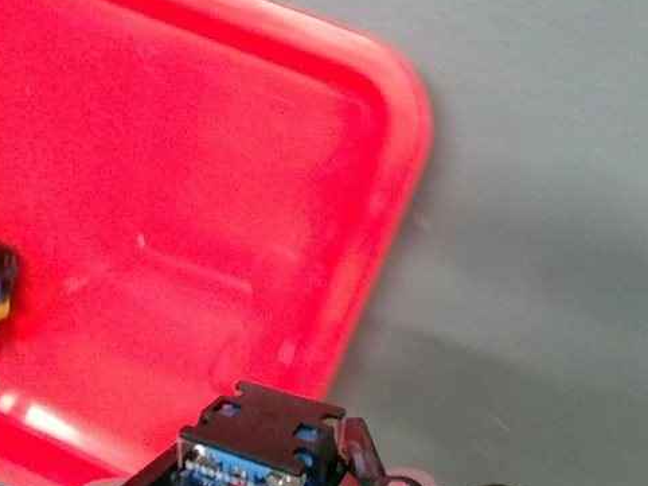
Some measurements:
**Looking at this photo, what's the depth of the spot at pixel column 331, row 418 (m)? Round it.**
0.13 meters

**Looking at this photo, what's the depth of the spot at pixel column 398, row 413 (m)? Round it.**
0.28 meters

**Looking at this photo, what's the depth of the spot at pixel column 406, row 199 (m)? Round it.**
0.25 meters

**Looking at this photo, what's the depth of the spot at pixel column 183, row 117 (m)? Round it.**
0.26 meters

